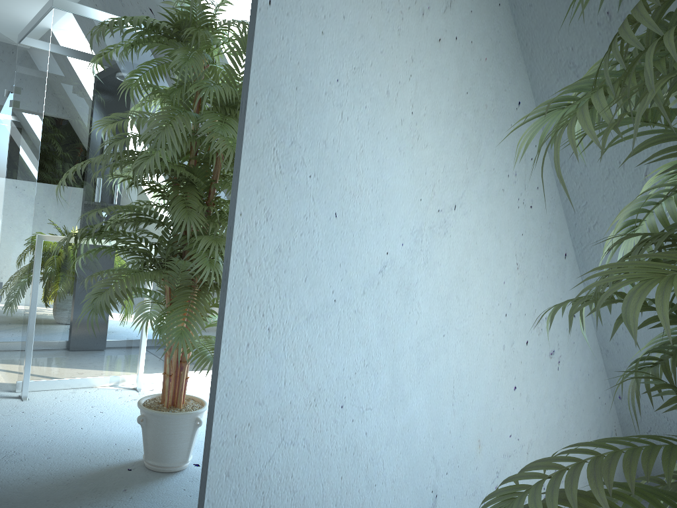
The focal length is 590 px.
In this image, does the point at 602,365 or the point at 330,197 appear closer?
the point at 330,197

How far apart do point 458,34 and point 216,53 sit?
2.60 feet

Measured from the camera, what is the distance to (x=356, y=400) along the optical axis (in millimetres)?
1624

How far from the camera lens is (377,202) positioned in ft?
5.26

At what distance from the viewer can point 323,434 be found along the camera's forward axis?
156 cm

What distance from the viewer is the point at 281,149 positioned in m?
1.40

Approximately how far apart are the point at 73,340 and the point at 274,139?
62cm

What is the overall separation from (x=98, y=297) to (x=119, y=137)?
33cm

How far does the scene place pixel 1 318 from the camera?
1088 millimetres

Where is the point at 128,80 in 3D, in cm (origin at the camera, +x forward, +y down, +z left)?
(119, -35, 43)

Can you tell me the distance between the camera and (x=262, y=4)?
4.39 feet

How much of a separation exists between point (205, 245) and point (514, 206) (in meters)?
1.12

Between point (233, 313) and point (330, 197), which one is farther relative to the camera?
point (330, 197)

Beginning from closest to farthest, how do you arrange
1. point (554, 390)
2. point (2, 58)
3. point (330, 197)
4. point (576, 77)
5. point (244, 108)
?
1. point (2, 58)
2. point (244, 108)
3. point (330, 197)
4. point (576, 77)
5. point (554, 390)

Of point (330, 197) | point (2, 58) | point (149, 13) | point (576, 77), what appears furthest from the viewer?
point (576, 77)

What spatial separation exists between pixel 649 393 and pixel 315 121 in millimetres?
935

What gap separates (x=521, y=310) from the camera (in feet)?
6.77

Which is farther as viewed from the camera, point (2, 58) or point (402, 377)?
point (402, 377)

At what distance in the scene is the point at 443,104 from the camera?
1.73 meters

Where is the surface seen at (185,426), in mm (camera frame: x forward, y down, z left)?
(1334, 392, 348)

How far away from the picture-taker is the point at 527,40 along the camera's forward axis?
6.19ft

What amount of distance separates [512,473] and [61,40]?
6.38ft

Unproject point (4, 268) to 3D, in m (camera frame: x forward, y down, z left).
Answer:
(1.08, 0.03, 0.62)
